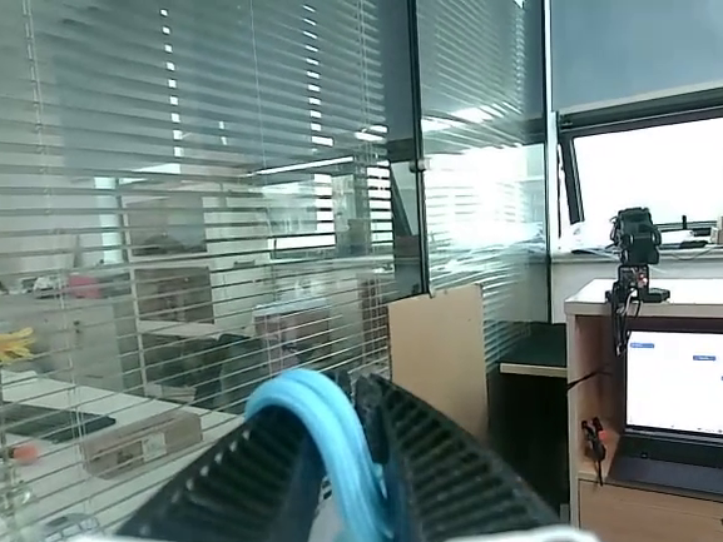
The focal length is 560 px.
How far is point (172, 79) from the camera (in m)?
0.840
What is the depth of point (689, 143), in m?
2.228
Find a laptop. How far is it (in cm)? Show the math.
Position in the image: (697, 399)
Edge pixels: (690, 491), (695, 332)
Apparent size = sqrt((695 - 690)^2 + (491 - 332)^2) = 159 px
Real size ≈ 36.0 cm
Distance = focal length * real size / apparent size = 560 * 36.0 / 159 = 126.8 cm
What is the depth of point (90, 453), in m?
0.732
